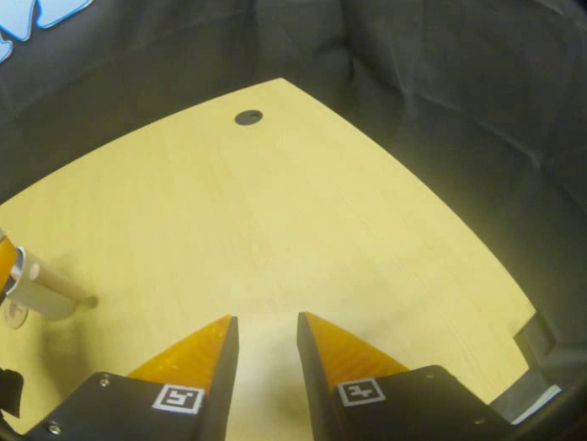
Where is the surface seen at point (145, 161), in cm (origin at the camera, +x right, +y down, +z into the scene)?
(-26.7, -12.6, 44.5)

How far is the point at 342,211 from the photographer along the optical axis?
347 mm

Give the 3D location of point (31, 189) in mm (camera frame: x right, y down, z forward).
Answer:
(-619, -91, 437)

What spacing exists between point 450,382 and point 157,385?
0.100m

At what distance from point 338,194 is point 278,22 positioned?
54.8 cm

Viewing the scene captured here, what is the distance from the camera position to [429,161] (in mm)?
552

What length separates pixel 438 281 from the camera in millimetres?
276

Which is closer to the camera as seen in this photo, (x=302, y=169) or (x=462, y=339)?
(x=462, y=339)

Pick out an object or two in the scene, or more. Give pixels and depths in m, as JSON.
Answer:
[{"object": "cup", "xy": [44, 294], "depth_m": 0.220}]

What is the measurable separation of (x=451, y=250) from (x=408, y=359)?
0.508ft

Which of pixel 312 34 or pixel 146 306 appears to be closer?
pixel 146 306

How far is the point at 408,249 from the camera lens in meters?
0.305

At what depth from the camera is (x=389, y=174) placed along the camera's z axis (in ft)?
1.260

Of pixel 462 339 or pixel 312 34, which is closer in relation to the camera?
pixel 462 339

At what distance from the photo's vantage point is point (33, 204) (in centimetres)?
39.5

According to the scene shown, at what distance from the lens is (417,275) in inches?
11.16

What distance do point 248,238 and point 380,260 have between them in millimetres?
158

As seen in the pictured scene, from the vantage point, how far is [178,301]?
0.275 m
